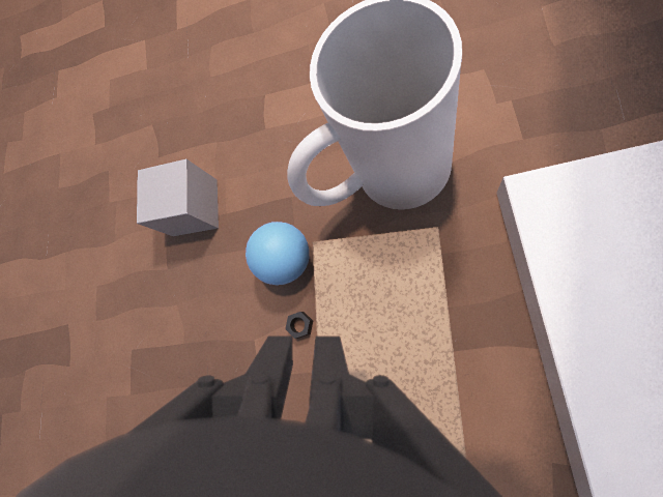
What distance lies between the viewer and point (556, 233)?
0.213 meters

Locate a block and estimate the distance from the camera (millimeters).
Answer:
[177, 199], 269 millimeters

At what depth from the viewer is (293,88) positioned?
1.022ft

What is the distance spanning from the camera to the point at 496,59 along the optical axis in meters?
0.272

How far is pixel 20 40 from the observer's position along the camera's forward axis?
413 mm

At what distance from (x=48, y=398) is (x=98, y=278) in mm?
103

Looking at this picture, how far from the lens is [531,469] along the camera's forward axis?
0.219 meters

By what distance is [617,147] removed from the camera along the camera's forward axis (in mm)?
241

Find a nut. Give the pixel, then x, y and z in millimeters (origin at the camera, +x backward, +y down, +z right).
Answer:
(292, 321), at (-267, 50, -27)

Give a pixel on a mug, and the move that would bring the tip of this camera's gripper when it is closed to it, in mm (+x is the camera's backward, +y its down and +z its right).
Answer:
(383, 85), offset (-78, -139, 42)

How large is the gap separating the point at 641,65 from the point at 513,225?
138 millimetres

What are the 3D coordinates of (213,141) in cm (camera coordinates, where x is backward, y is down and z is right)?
(-32.1, -8.9, -9.8)

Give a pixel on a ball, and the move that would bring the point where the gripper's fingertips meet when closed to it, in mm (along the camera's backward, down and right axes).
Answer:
[277,253], offset (-88, -38, -23)

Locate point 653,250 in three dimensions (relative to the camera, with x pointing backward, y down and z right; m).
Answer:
(-0.200, 0.001, 0.166)

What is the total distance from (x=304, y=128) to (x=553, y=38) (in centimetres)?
18.4

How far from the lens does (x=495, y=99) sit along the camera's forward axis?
26.7 centimetres

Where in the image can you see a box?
(393, 317)

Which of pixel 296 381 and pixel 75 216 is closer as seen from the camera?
pixel 296 381

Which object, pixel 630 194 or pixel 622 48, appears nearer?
pixel 630 194

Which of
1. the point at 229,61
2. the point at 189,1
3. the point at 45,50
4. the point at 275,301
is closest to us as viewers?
the point at 275,301

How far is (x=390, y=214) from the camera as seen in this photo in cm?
27.0

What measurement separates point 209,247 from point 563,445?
0.265 meters
